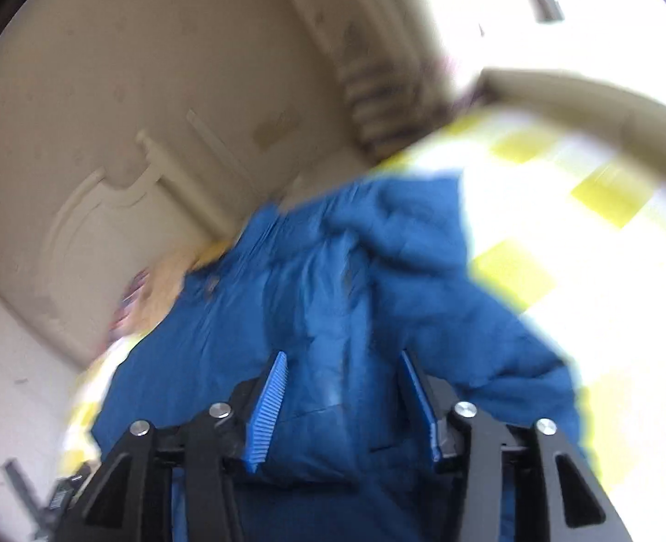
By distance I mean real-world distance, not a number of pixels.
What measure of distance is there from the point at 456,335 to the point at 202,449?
100mm

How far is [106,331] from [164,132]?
4.010 ft

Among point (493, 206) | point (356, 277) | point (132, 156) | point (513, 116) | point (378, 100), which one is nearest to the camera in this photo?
point (356, 277)

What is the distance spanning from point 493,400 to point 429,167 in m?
0.245

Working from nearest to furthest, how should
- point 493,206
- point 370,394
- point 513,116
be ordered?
point 370,394
point 493,206
point 513,116

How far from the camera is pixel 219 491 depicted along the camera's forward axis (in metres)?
0.043

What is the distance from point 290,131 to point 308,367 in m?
0.961

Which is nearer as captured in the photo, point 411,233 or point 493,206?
point 411,233

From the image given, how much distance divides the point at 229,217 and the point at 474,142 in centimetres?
96.7

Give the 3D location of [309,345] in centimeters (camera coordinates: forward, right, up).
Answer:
(12.4, -1.1, -3.3)

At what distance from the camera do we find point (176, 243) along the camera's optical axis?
3.485 feet

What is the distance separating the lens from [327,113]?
0.887m

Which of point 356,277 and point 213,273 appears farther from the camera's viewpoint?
point 213,273

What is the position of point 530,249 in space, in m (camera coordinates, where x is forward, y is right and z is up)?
(0.152, 0.127, 0.016)

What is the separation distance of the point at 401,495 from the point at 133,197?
4.053 feet

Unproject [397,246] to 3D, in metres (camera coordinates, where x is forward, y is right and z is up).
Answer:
(0.147, 0.034, 0.013)

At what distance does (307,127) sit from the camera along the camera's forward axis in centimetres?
90.6

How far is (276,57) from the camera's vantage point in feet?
2.428

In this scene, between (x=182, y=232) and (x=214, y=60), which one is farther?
(x=182, y=232)

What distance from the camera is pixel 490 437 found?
0.185 feet

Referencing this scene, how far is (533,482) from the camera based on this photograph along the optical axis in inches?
1.65

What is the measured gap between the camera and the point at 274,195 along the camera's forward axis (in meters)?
1.001

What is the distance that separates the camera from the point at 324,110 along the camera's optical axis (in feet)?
2.885
